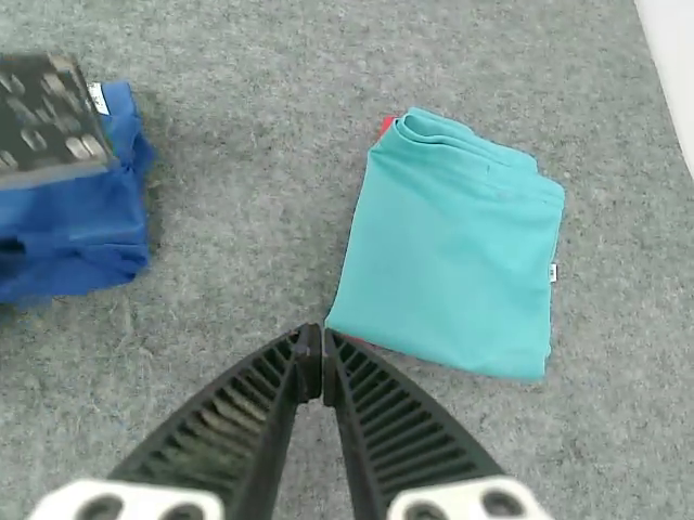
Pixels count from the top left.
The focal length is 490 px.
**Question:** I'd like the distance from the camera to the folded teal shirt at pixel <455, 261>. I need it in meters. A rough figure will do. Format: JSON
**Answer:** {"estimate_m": 0.32}

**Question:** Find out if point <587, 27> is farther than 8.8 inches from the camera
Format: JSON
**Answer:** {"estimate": true}

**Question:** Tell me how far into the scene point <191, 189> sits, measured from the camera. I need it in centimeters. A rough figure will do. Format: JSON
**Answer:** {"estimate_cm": 32}

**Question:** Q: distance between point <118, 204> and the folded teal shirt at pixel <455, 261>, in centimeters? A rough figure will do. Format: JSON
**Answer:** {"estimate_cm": 21}

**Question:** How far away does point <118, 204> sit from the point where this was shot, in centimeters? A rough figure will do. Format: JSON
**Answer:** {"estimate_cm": 29}

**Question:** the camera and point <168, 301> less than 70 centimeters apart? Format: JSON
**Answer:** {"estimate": true}

